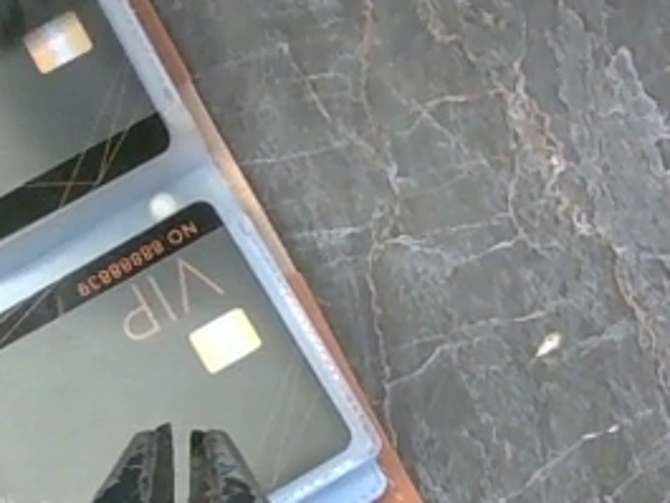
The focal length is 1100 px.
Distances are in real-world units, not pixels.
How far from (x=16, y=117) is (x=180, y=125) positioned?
0.100ft

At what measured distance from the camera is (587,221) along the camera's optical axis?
0.733 feet

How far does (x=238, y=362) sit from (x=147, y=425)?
2.0 centimetres

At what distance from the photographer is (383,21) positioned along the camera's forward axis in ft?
0.73

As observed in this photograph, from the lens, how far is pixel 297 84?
8.65 inches

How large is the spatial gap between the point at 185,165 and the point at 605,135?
84mm

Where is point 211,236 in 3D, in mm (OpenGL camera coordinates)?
(-23, 3, -202)

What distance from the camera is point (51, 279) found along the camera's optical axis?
7.78 inches

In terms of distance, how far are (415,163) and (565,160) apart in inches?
1.16

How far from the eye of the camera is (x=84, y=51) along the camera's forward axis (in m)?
0.20

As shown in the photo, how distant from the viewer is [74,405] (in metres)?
0.19

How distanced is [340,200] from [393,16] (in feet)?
0.13

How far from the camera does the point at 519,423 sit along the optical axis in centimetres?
21.7

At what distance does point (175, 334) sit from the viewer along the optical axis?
197 millimetres

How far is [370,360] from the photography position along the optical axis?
0.704 feet

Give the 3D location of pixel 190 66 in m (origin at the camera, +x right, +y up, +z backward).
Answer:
(-0.029, 0.036, -0.218)

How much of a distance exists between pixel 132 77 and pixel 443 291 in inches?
2.86

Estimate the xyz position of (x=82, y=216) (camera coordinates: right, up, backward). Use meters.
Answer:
(-0.047, 0.007, -0.199)
